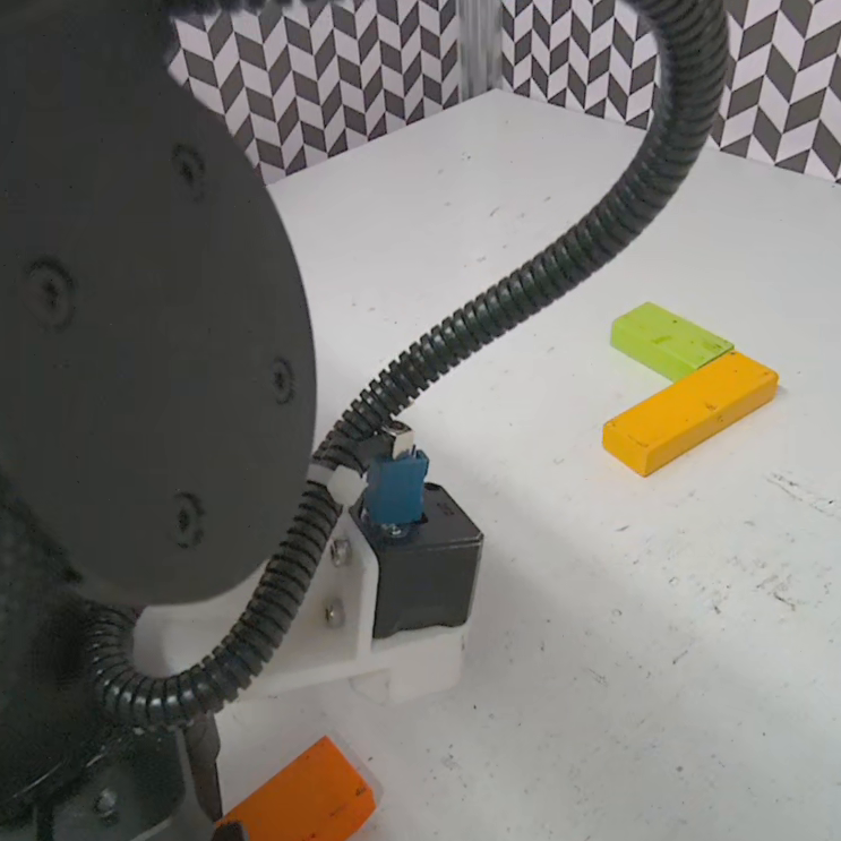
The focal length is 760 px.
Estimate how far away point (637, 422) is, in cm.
36.9
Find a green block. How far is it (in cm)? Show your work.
Position in the image: (653, 337)
Opposite edges: (617, 318), (706, 364)
Apparent size = sqrt((706 - 617)^2 + (364 - 318)^2) = 100 px
Actual size: about 5.5 cm
Depth = focal length * actual size / apparent size = 760 * 5.5 / 100 = 41.8 cm
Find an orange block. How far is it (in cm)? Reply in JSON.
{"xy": [314, 804], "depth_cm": 25.4}
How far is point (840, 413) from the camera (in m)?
0.380
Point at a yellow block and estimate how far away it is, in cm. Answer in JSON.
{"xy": [728, 389], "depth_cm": 38.1}
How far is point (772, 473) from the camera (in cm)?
35.6
